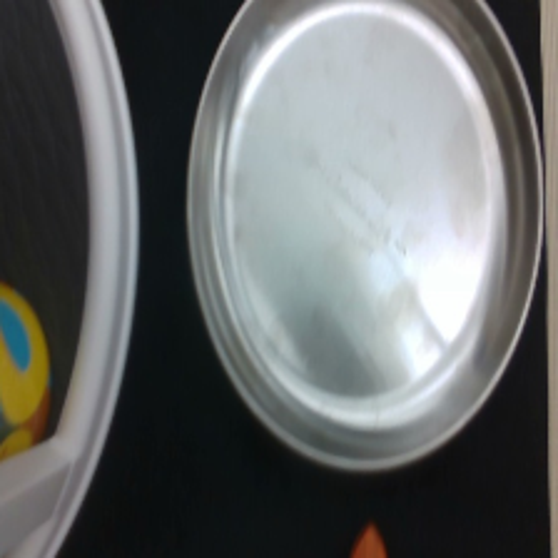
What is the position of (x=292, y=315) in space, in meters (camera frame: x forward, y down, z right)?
(0.296, 0.011, 0.002)

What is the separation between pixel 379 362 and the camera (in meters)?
0.294

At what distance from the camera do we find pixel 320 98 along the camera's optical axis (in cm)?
30.1

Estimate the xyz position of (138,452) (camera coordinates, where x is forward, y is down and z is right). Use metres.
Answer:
(0.296, 0.055, -0.072)

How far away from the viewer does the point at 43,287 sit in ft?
0.920

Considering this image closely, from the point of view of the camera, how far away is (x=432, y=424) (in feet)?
0.947

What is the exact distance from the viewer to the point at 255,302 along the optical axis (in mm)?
296

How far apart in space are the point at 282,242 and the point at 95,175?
0.088 meters

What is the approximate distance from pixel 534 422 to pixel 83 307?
21.3 cm

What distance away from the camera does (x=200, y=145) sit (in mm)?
295

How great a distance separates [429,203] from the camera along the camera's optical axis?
0.979 feet

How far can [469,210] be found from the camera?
29.8 cm

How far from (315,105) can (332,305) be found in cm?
6.6

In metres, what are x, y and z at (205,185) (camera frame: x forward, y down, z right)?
(0.294, -0.030, -0.040)

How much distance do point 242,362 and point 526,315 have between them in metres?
0.137

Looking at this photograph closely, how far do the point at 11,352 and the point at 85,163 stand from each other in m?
0.067

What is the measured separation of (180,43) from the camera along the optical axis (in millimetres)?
305

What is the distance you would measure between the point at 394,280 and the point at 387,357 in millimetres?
25
